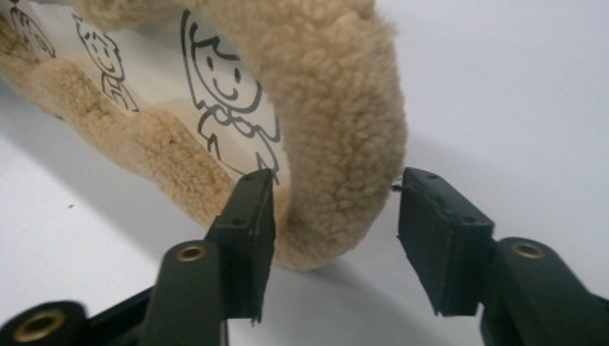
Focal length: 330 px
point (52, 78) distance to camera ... 18 centimetres
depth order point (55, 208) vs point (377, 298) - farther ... point (55, 208)
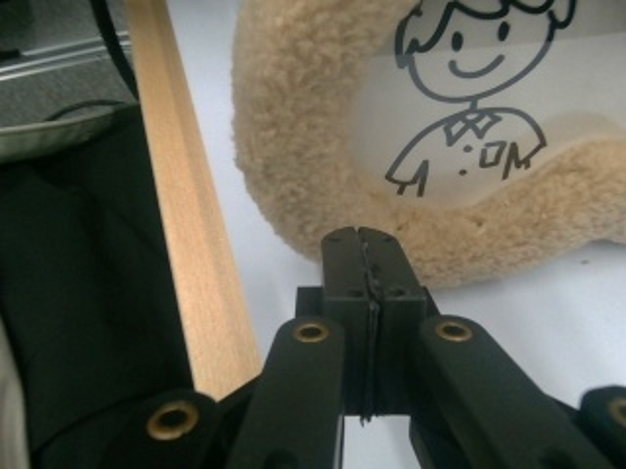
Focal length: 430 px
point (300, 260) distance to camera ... 16 centimetres
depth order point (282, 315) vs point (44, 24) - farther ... point (44, 24)
